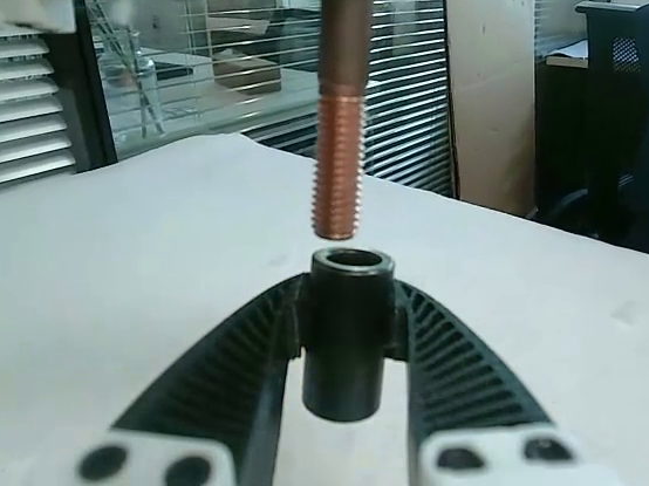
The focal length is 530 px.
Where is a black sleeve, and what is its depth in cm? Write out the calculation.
Location: (346, 336)
Edge pixels: (347, 248), (347, 422)
Apparent size = 422 - 248 = 174 px
Physical size: about 4.2 cm
Depth = focal length * physical size / apparent size = 530 * 4.2 / 174 = 12.8 cm
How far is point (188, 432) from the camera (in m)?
0.08
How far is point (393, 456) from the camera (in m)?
0.29
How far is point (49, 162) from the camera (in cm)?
73.7
